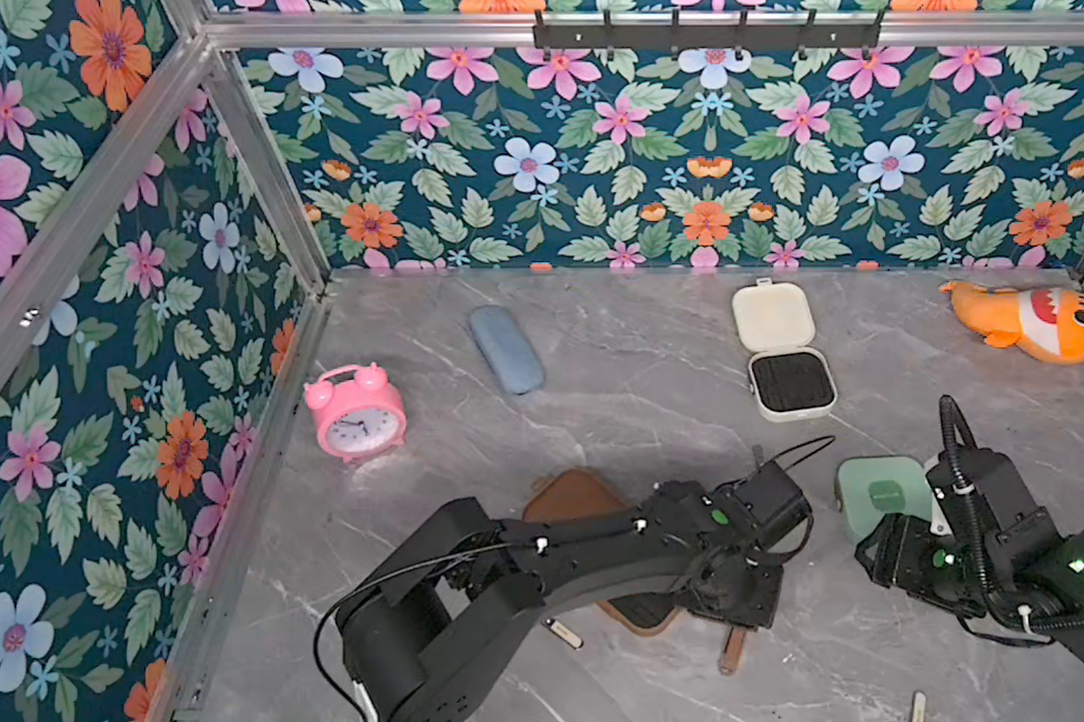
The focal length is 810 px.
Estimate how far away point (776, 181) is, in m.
1.146
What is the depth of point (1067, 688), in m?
0.851
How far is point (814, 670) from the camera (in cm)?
86.3
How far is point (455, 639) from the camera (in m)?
0.475
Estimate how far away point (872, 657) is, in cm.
87.4
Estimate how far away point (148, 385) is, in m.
0.897
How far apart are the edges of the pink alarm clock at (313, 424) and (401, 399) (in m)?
0.102
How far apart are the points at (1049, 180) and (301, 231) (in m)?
1.068
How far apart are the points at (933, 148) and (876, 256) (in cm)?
19.9
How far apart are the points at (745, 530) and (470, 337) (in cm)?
58.1
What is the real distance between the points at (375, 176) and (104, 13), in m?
0.365
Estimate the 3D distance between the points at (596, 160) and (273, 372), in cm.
55.5
